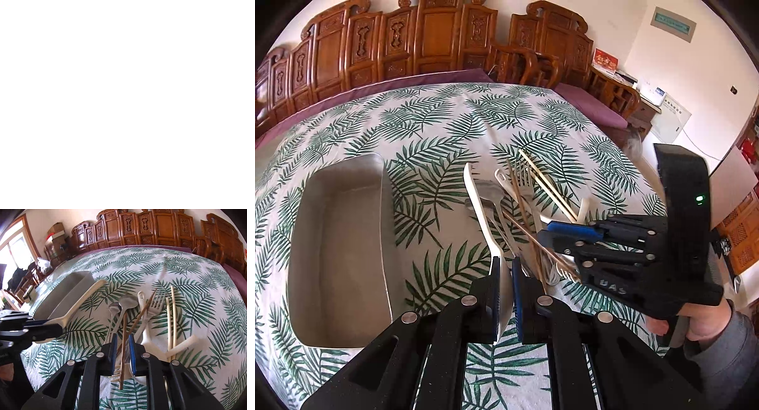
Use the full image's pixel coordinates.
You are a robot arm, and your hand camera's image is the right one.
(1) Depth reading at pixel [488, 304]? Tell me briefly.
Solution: 8.0 cm.
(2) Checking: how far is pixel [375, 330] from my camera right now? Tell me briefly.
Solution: It's roughly 13.2 cm from the lens.
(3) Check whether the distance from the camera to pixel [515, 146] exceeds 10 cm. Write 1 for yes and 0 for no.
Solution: 1
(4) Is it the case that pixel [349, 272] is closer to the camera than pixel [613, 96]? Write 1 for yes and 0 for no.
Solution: 1
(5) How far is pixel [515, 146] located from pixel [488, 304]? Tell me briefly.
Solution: Best guess: 30.2 cm.
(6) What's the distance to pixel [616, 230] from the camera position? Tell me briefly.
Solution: Estimated at 16.6 cm.
